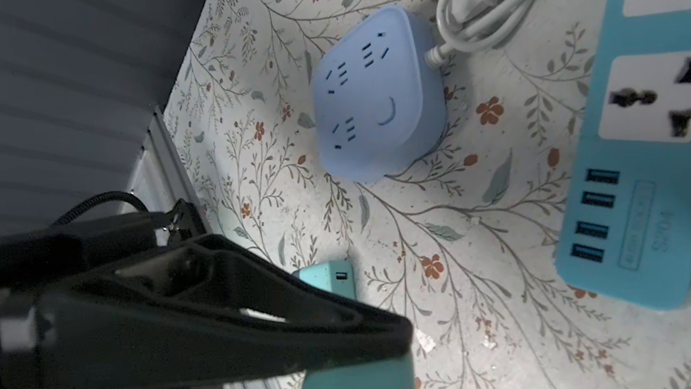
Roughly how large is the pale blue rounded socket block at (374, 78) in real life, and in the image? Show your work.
Actual size ≈ 10.5 cm
Edge pixels: (367, 17), (387, 174)
Size in pixels = sqrt((387 - 367)^2 + (174 - 17)^2) = 158 px
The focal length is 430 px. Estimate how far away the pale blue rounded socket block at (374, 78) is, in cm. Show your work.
Distance from the camera = focal length * actual size / size in pixels = 430 * 10.5 / 158 = 28.6 cm
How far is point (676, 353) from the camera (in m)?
0.183
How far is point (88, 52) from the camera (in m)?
0.573
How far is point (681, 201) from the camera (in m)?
0.163
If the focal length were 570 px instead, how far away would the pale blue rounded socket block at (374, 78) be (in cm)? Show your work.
Distance from the camera = focal length * actual size / size in pixels = 570 * 10.5 / 158 = 37.9 cm
